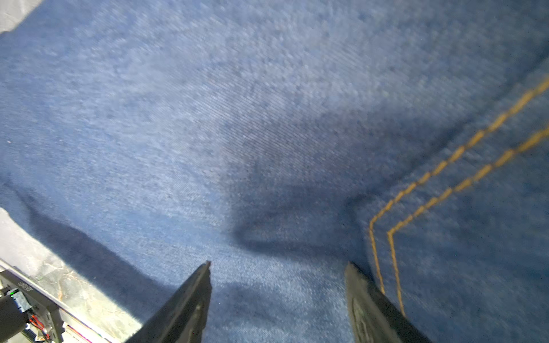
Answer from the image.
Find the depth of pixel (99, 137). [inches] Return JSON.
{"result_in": 4.3}

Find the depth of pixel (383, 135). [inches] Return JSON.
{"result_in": 2.6}

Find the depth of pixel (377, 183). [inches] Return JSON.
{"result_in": 3.0}

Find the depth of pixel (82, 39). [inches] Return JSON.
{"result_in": 3.6}

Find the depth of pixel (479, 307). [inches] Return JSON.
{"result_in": 2.8}

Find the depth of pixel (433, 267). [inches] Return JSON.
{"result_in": 2.9}

